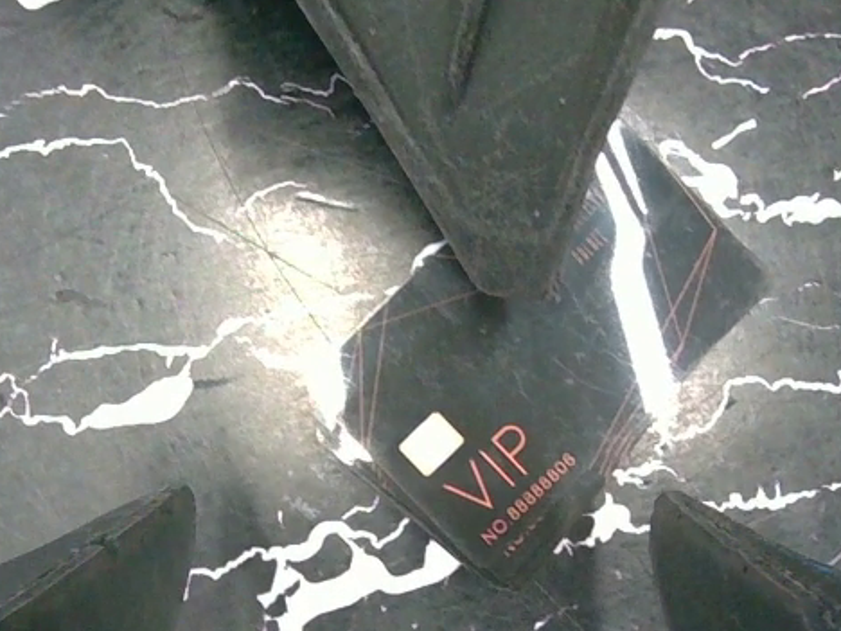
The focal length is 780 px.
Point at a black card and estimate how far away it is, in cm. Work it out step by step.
Location: (509, 391)
Edges: (395, 500), (695, 200)
Size in pixels = sqrt((695 - 395)**2 + (500 - 200)**2) = 424 px
Physical size ~ 8.9 cm
Depth = focal length * physical size / size in pixels = 780 * 8.9 / 424 = 16.4 cm
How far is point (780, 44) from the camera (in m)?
0.178
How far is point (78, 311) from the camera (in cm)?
17.7
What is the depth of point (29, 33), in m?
0.176
